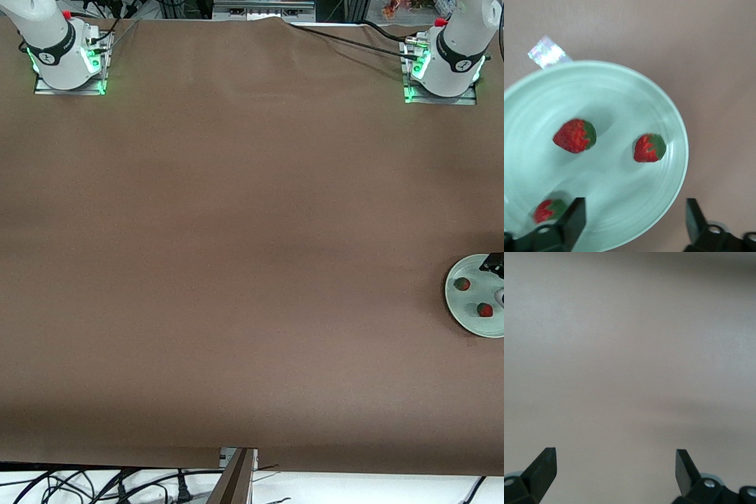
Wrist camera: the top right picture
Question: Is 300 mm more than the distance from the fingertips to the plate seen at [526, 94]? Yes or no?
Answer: yes

